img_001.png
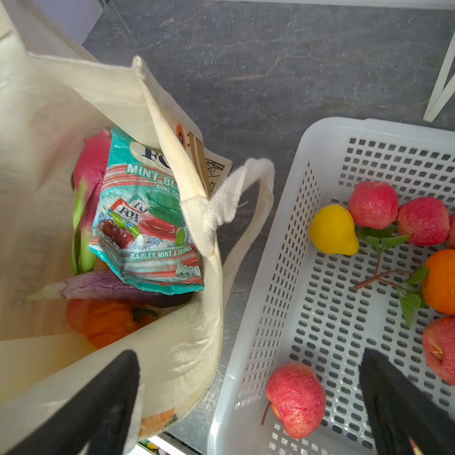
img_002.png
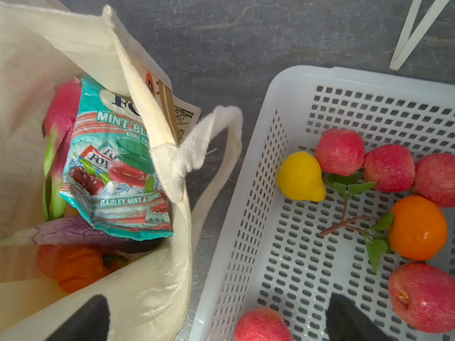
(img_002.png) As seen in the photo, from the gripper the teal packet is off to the left.
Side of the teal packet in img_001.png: left.
